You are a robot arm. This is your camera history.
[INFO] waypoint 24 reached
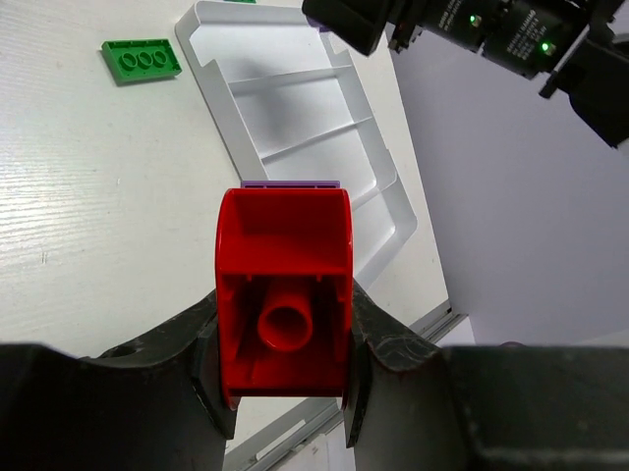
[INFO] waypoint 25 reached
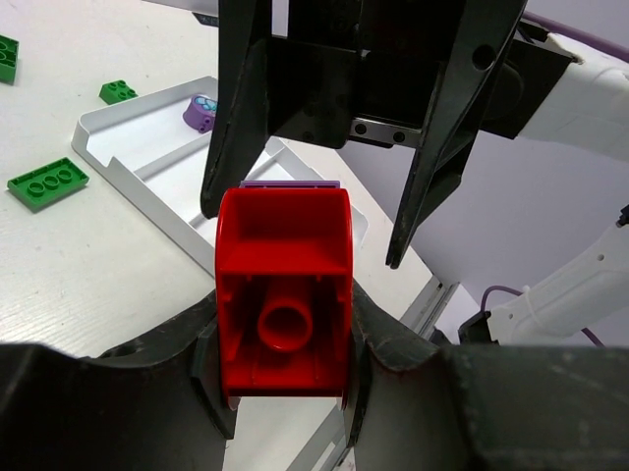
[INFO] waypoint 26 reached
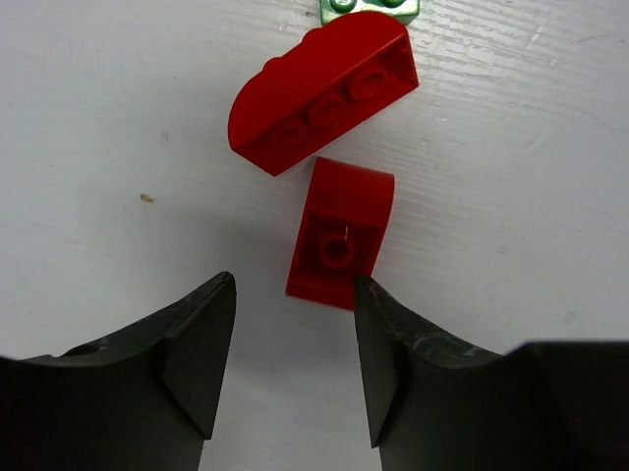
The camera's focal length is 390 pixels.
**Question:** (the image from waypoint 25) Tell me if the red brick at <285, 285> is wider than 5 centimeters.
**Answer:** No

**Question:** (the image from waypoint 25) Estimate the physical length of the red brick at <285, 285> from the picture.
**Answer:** 5.5 centimeters end to end.

